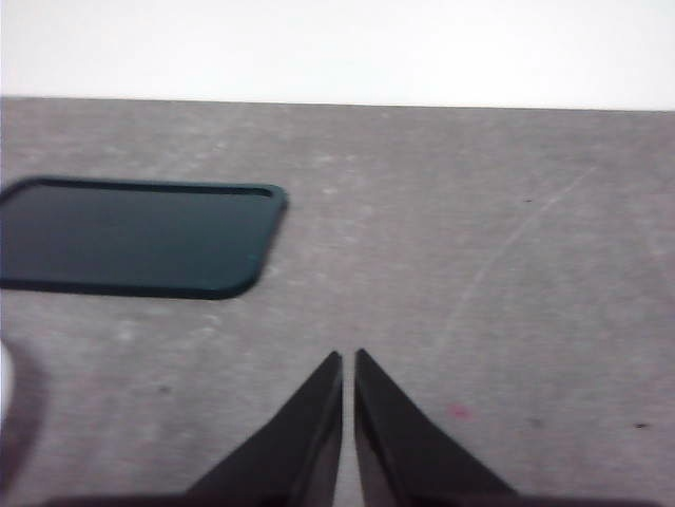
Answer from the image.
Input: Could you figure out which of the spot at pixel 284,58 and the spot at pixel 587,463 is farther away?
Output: The spot at pixel 284,58
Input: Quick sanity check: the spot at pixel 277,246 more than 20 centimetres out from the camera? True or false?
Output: True
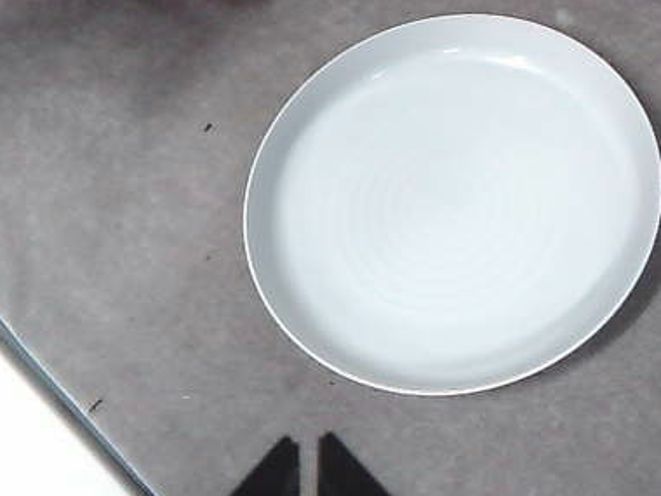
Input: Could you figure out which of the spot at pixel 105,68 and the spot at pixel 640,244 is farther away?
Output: The spot at pixel 105,68
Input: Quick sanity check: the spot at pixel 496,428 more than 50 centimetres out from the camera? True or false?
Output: False
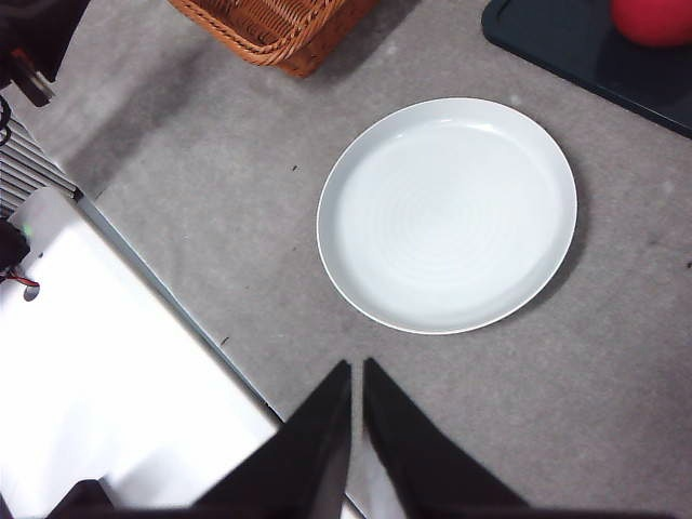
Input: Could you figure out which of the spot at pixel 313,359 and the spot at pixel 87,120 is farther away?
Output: The spot at pixel 87,120
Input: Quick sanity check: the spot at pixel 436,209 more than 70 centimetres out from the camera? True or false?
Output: False
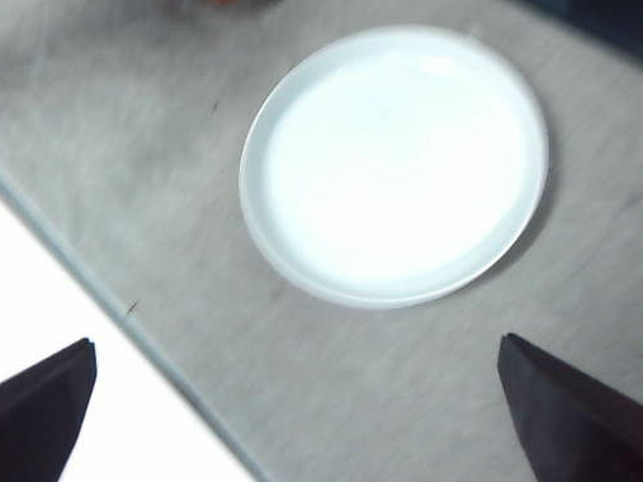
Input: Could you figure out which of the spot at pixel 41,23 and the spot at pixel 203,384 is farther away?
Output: The spot at pixel 41,23
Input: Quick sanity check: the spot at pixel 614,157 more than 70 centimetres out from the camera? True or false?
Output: False
